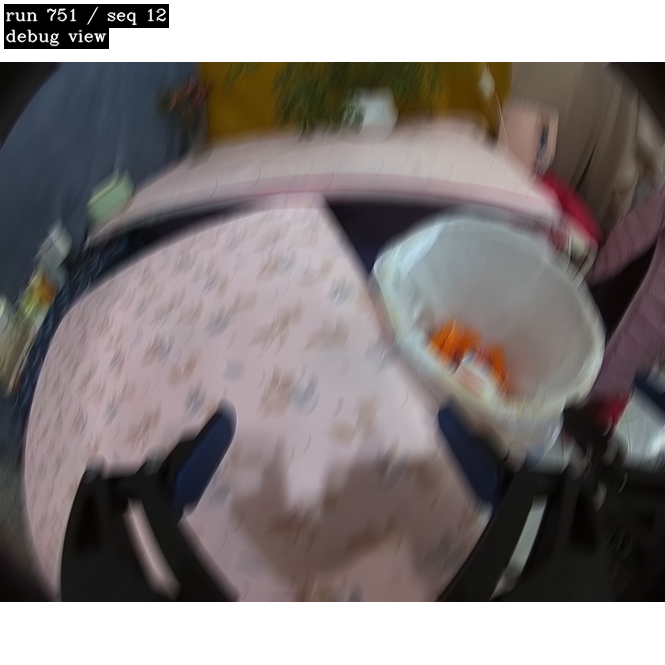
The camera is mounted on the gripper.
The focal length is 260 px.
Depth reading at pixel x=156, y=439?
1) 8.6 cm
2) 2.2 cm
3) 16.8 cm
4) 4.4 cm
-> 3) 16.8 cm
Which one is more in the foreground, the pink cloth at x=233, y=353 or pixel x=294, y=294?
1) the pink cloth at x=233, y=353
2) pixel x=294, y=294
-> 1) the pink cloth at x=233, y=353
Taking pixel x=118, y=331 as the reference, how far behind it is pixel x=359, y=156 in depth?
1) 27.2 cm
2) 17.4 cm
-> 2) 17.4 cm
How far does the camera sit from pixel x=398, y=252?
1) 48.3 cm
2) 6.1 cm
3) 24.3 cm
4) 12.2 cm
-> 3) 24.3 cm
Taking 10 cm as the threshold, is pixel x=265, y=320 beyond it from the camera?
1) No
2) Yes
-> 2) Yes
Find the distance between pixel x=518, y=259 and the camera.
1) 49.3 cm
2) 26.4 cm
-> 2) 26.4 cm
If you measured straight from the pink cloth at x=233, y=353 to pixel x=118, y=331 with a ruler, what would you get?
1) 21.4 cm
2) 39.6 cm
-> 1) 21.4 cm
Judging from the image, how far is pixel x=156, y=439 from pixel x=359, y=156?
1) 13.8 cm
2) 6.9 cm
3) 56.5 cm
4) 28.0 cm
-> 3) 56.5 cm
